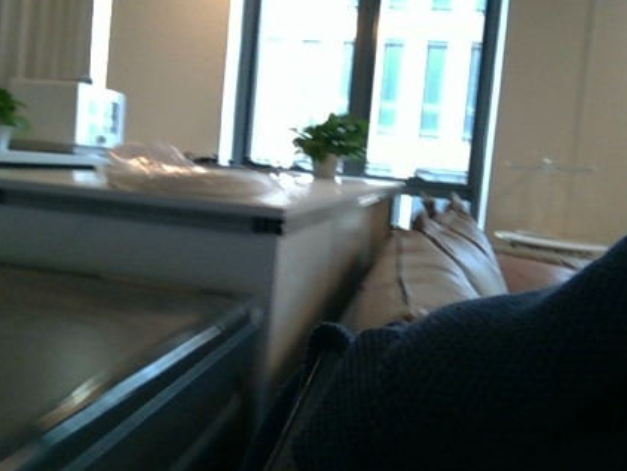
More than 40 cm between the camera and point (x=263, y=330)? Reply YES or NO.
YES
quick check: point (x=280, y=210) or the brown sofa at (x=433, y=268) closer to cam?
point (x=280, y=210)
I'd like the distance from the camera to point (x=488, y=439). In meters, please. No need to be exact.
0.07 m
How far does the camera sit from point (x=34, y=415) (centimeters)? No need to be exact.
35 cm
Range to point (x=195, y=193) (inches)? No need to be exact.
30 in
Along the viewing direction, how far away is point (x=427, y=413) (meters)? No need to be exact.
0.07 m
